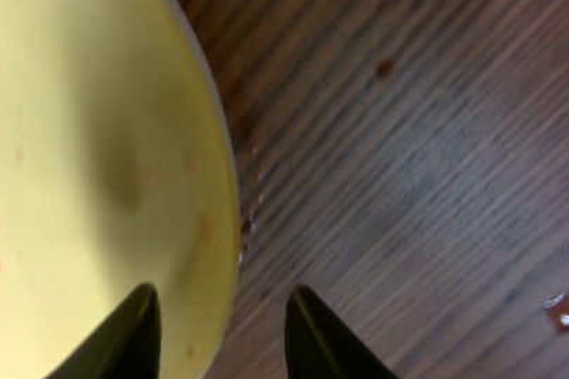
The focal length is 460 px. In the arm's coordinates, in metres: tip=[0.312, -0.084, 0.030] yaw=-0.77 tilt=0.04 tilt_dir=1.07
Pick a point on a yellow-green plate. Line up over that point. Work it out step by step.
Yellow-green plate: at (6, 178)
Where the gripper would land: (221, 251)
Gap right in the picture ≈ -0.056 m
Gap up in the picture ≈ 0.016 m
Picture right, in the arm's axes = (cos(yaw), sin(yaw)) = (cos(-0.77), sin(-0.77)) = (0.718, -0.696)
Picture up, in the arm's axes = (-sin(yaw), cos(yaw)) = (0.696, 0.718)
Move = gap right · picture right + gap up · picture up = -0.056 · (0.718, -0.696) + 0.016 · (0.696, 0.718) = (-0.029, 0.050) m
Goal = tip + move = (0.312, -0.084) + (-0.029, 0.050) = (0.283, -0.034) m
Length of the move = √((-0.029)² + 0.050²) = 0.058 m
Lined up to begin with (within 0.02 m)? 0.058 ≥ 0.02, so no
